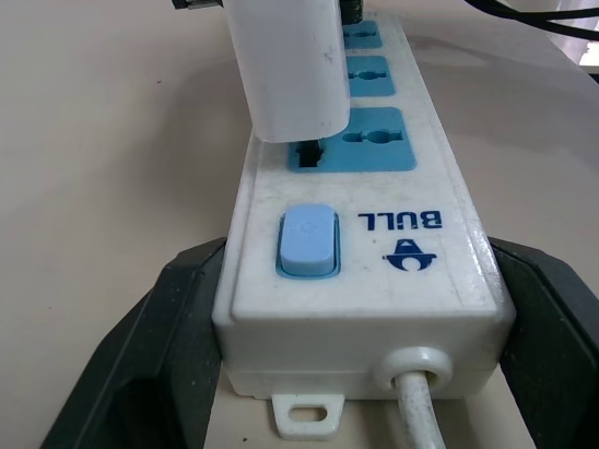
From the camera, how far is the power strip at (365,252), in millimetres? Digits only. 89
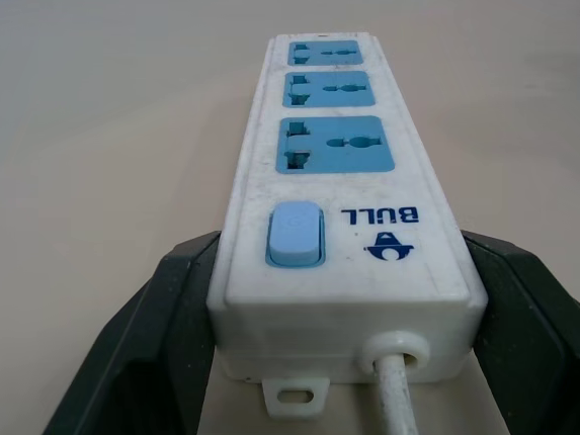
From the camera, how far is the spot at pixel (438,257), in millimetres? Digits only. 80
